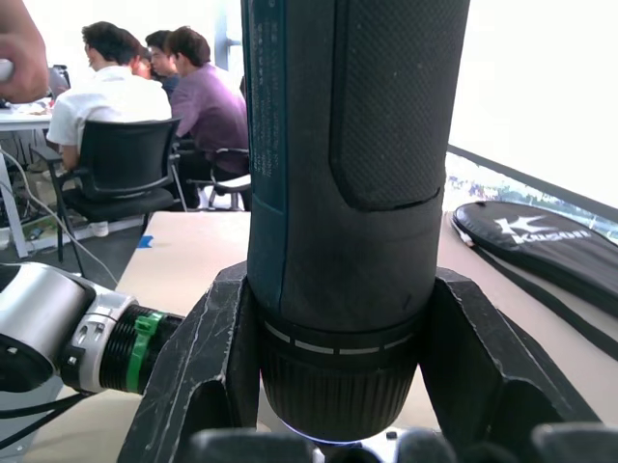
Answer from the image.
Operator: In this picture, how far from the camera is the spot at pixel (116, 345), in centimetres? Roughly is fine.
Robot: Depth: 25 cm.
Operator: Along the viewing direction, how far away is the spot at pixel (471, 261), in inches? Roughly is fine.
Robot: That's 23 in.
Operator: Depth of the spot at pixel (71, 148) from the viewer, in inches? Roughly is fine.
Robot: It's roughly 60 in from the lens.
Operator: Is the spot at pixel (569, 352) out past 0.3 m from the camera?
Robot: Yep.
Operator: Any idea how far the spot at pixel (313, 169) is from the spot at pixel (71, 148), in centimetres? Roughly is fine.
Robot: approx 178 cm
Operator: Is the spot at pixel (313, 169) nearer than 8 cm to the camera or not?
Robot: Yep.
